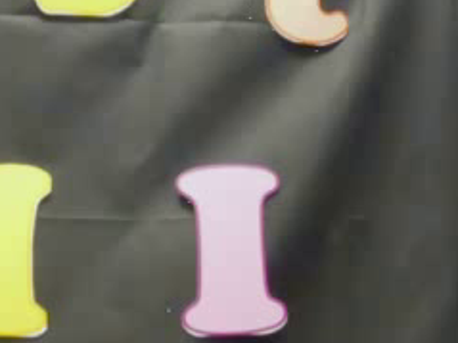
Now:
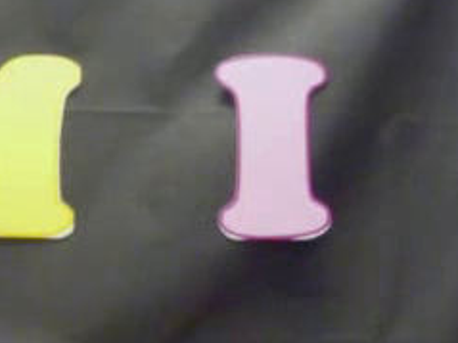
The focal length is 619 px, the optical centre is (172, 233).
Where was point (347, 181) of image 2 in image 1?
[300, 278]
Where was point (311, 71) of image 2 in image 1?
[264, 179]
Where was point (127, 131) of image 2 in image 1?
[95, 237]
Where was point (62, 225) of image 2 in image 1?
[36, 325]
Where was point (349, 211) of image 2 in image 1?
[303, 306]
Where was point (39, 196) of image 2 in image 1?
[14, 298]
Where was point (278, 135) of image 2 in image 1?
[236, 239]
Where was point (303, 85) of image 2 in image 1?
[258, 192]
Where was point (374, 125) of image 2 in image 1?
[324, 225]
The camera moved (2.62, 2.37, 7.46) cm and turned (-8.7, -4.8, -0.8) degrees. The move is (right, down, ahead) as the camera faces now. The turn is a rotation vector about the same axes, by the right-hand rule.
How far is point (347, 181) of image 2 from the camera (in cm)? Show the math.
Match in image 1: (300, 278)
Lens distortion: too large to triangulate
Estimated depth ~ 96.1 cm
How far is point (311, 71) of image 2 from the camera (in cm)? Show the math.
Match in image 1: (264, 179)
Lens distortion: too large to triangulate
Estimated depth ~ 93.9 cm
